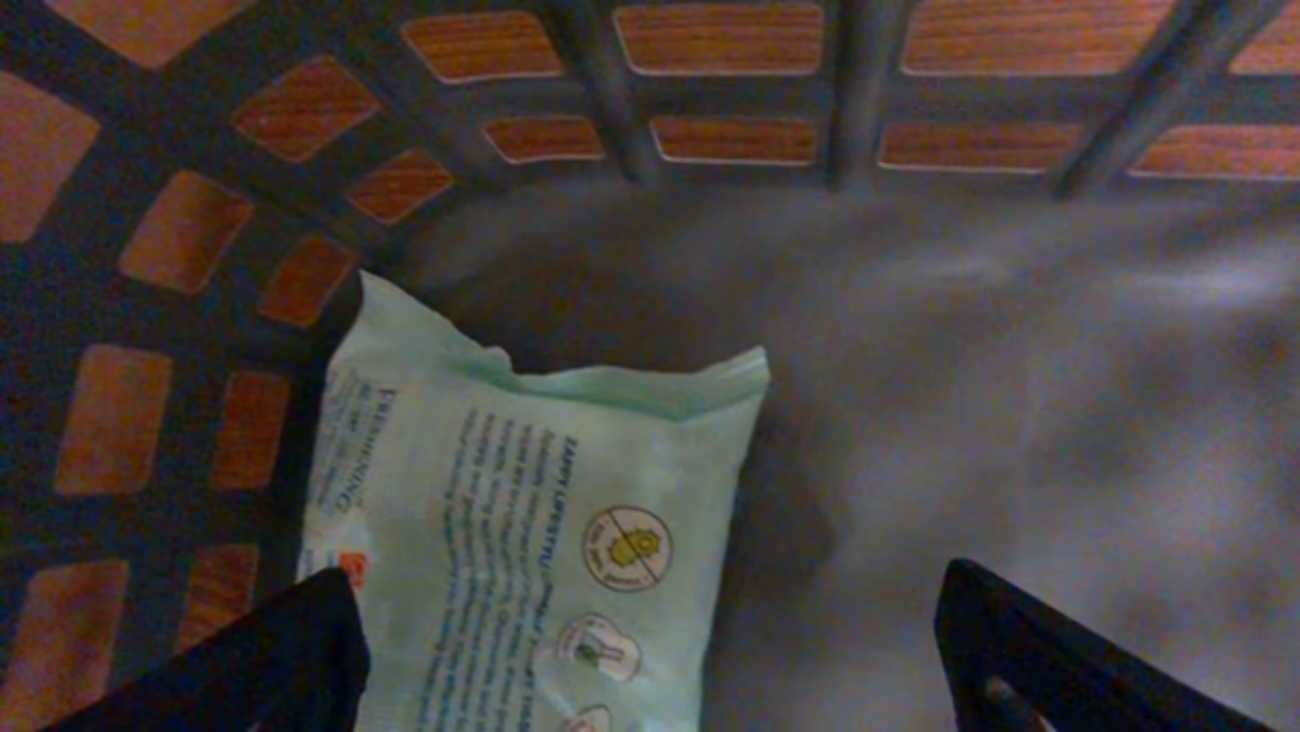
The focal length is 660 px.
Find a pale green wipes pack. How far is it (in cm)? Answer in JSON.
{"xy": [531, 539], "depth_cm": 10.0}
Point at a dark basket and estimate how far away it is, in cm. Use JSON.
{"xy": [976, 324], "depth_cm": 11.5}
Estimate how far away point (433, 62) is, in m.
0.10
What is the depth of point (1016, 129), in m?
0.10
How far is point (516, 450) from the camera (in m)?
0.10
